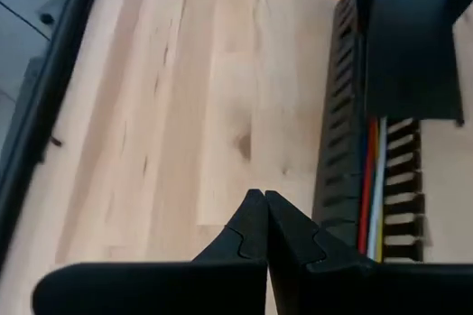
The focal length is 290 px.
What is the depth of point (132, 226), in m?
0.254
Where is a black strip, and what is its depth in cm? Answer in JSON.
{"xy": [29, 133], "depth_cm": 30.4}
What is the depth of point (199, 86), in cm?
29.9
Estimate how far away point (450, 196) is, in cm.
21.3
